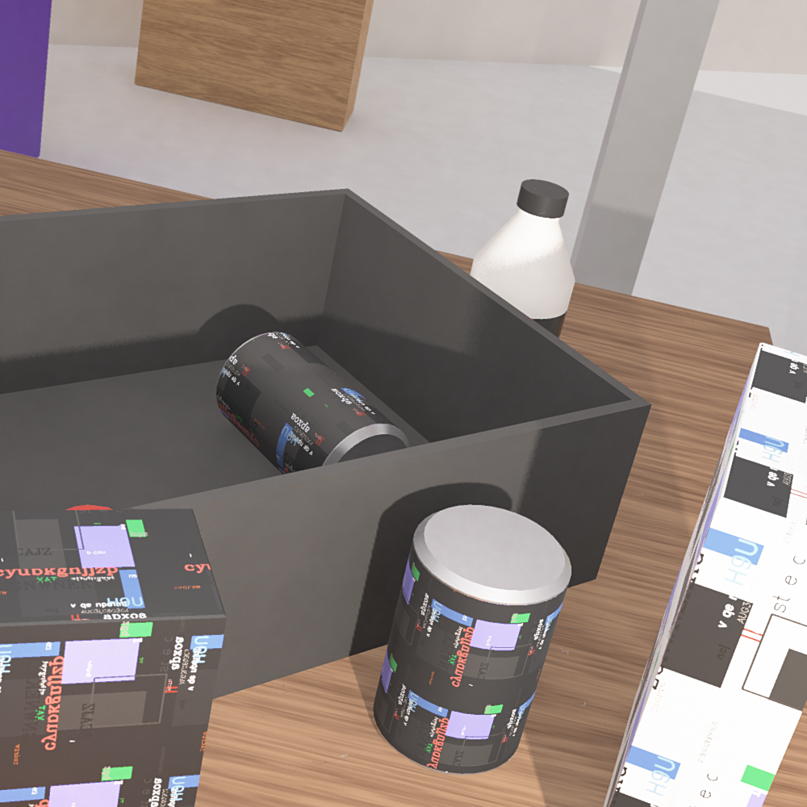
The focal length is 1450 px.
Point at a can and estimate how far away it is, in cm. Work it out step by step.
Location: (470, 638)
Edge pixels: (438, 771), (504, 509)
Span in the image = √((504 − 438)² + (771 − 509)²) = 270 px
Real span ≈ 12.6 cm
Depth = focal length × real span ÷ span in the image = 1450 × 12.6 ÷ 270 = 67.7 cm
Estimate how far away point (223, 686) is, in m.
0.701
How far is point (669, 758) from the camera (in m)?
0.586
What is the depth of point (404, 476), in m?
0.703
